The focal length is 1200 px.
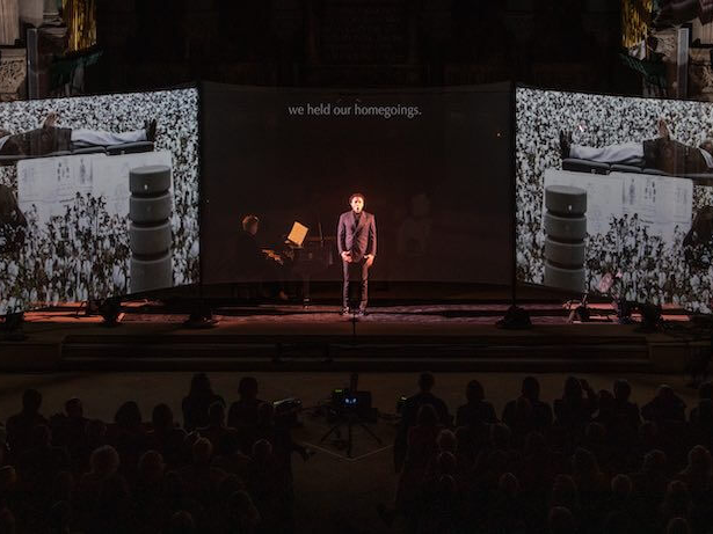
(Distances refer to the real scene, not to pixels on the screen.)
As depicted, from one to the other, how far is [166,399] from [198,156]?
371 centimetres

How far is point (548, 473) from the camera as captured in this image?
10.6 m

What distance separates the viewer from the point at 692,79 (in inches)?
780

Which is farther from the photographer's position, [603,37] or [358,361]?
[603,37]

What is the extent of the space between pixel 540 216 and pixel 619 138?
6.46 feet

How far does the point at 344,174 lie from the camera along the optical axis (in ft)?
63.2

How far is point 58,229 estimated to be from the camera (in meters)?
16.5

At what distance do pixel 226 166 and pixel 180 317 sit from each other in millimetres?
4122

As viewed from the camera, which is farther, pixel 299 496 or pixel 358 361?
pixel 358 361

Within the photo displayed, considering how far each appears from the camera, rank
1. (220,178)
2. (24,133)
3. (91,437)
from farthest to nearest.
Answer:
(220,178) > (24,133) > (91,437)

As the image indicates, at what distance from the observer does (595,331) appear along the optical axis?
799 inches

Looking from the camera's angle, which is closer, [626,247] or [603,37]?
[626,247]

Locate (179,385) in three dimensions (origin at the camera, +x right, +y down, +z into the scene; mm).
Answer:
(-2754, 1836, 18565)

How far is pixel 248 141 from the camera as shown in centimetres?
1874

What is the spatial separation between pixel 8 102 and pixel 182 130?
3.21 m

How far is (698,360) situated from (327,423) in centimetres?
618

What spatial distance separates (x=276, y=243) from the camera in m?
19.4

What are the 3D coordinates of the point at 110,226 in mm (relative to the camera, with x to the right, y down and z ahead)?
(-3531, -583, 17171)

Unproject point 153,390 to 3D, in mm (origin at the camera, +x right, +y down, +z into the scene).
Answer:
(-3095, 1892, 18235)

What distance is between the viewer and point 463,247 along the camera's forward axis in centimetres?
1916

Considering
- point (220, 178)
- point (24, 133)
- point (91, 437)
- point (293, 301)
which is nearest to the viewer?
point (91, 437)

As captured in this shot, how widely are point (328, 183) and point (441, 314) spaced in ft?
13.0

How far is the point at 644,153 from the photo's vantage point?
16441mm
